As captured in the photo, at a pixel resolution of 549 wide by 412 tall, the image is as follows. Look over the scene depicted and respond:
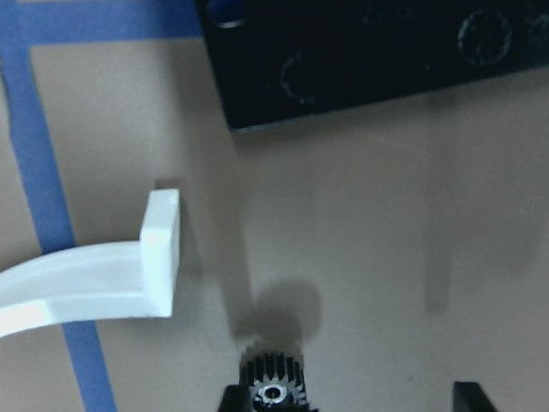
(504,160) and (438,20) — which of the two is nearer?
(438,20)

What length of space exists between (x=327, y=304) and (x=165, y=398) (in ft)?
0.21

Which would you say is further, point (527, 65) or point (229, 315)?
point (229, 315)

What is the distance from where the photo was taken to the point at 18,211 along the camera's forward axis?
0.15 meters

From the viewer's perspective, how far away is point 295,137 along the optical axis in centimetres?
14.6

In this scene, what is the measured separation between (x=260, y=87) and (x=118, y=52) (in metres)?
0.04

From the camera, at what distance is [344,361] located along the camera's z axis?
0.18 metres

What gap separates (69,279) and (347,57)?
0.09 metres

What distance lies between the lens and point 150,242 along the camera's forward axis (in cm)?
12.7

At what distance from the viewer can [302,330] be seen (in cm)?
17.0

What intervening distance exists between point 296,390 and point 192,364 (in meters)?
0.04

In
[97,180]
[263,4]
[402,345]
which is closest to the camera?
[263,4]

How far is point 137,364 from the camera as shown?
0.17m

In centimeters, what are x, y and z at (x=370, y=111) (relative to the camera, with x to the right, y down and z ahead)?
(2.6, -2.6, 14.4)

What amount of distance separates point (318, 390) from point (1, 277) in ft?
0.34

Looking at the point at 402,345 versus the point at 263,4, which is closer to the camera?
the point at 263,4

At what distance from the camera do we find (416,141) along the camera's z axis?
14.8 cm

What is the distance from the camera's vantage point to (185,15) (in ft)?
0.44

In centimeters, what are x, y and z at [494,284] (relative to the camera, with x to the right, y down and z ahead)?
(7.1, 2.5, 16.7)

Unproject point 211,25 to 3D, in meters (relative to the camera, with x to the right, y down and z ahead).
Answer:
(-0.015, -0.042, 0.125)

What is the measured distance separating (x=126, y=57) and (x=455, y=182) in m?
0.10

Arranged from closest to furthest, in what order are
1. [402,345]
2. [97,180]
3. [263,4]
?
1. [263,4]
2. [97,180]
3. [402,345]

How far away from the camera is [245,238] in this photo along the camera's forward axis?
0.16 m
